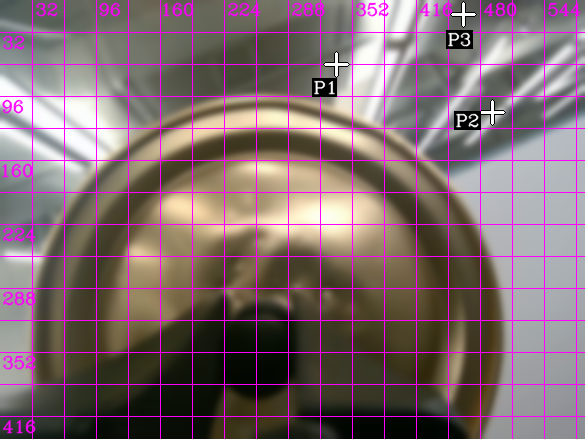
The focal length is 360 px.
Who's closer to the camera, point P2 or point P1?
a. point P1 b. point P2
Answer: a
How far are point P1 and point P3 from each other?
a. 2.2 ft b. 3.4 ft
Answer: b
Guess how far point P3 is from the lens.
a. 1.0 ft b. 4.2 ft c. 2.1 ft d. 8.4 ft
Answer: d
